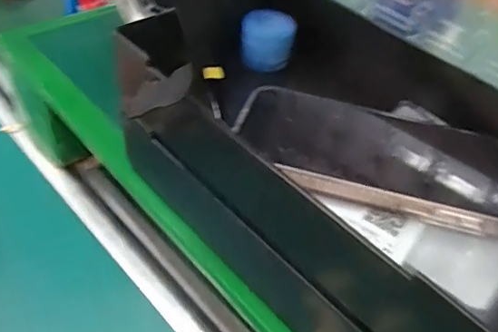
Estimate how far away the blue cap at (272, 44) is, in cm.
37.6
